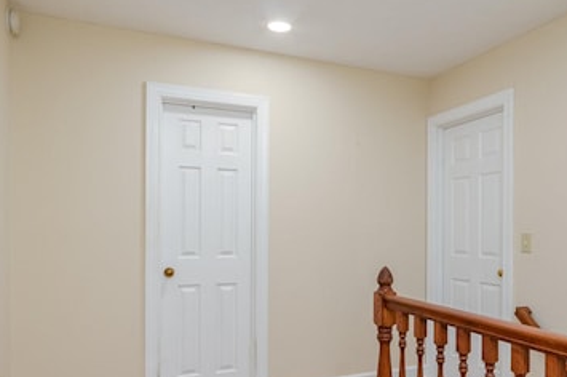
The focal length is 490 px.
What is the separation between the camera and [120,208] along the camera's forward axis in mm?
3173

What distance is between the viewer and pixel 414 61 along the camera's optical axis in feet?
11.8

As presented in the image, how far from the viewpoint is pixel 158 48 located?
3343 mm

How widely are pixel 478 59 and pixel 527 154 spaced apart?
87 cm

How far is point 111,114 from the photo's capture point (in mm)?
3221

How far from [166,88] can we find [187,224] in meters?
0.86

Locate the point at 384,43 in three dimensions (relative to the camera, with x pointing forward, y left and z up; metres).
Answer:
(3.30, -0.69, 0.95)

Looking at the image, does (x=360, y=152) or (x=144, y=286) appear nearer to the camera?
(x=144, y=286)

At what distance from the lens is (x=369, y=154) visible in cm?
376

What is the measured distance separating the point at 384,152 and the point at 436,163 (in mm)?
446

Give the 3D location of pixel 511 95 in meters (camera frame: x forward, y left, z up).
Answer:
(3.08, -1.50, 0.61)

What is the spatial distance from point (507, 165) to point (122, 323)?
8.66 feet

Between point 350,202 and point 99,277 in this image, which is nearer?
point 99,277

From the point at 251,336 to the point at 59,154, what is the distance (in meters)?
1.63

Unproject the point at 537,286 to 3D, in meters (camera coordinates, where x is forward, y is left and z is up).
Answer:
(2.74, -1.56, -0.60)

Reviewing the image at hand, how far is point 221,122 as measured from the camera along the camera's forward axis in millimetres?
3485

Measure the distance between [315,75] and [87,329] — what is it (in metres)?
2.26

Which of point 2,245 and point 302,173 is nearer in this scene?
point 2,245

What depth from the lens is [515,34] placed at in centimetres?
303

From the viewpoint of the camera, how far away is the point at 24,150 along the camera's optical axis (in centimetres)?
305

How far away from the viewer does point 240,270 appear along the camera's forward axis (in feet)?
11.2
